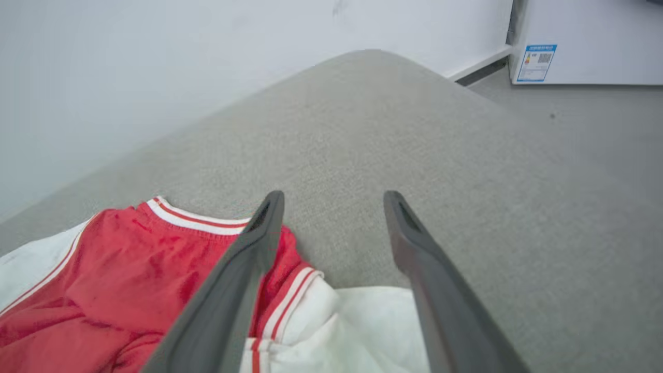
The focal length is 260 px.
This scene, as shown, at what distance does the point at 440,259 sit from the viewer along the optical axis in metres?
0.075

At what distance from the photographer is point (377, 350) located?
6.06 inches

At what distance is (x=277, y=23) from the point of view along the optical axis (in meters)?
0.514

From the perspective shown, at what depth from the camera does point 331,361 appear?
6.06 inches

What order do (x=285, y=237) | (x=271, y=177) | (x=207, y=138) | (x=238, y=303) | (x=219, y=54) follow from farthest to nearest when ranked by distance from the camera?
(x=219, y=54) > (x=207, y=138) > (x=271, y=177) > (x=285, y=237) > (x=238, y=303)

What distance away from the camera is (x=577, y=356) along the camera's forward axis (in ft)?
0.420

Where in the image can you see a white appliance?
(585, 41)

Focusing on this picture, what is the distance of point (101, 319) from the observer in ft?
0.623

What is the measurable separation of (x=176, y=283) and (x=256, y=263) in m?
0.171

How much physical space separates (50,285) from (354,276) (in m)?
0.298

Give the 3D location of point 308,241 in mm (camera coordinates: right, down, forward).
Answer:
(-18, 49, 213)

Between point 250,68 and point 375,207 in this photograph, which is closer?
point 375,207

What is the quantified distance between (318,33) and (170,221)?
493 mm

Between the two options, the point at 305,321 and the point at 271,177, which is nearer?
the point at 305,321

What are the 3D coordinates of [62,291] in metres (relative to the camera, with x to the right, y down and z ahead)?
(-0.251, 0.103, 0.223)

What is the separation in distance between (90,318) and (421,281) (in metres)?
0.264

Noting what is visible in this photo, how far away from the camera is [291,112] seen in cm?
35.5

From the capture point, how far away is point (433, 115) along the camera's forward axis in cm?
28.0
